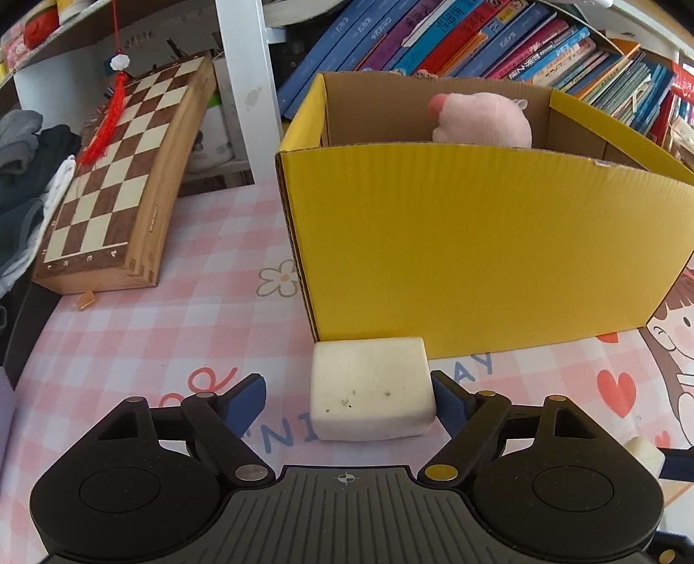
1. Depth order question: does the spot at (111,80) come after the spot at (381,95) going away from the camera? Answer yes or no.
yes
2. Does the spot at (570,517) sit beyond the 0.8 inches mark from the camera? Answer yes or no.
yes
3. Is the camera more than 2 inches away from the spot at (299,238)? Answer yes or no.
yes
4. Can you tell how far the spot at (619,234) is from the camera? (Unit: inches) A rough figure will do.
Estimated at 4 inches.
5. Depth to the spot at (381,145), please. (Unit: inches) A rough figure will do.
3 inches from the camera.
